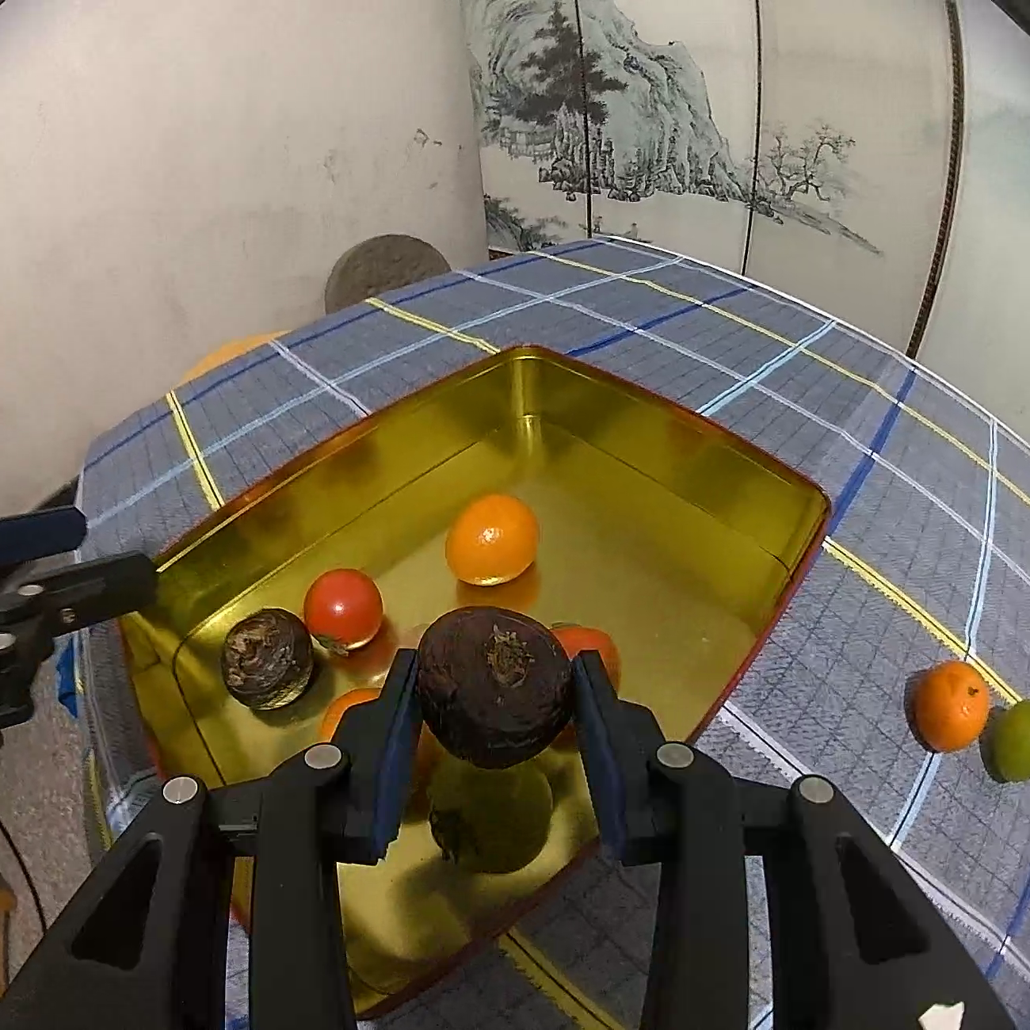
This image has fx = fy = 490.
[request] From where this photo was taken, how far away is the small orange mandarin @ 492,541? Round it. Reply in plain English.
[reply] The camera sees the small orange mandarin @ 492,541 at a depth of 18 cm.
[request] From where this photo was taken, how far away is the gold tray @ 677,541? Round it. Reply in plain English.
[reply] The camera sees the gold tray @ 677,541 at a depth of 21 cm.
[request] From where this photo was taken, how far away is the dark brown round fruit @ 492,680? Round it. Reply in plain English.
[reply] The camera sees the dark brown round fruit @ 492,680 at a depth of 10 cm.
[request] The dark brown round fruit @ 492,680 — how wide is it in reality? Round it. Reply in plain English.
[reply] From the image, the width of the dark brown round fruit @ 492,680 is estimated at 3 cm.
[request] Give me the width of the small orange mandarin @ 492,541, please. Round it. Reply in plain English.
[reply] The small orange mandarin @ 492,541 has a width of 4 cm.
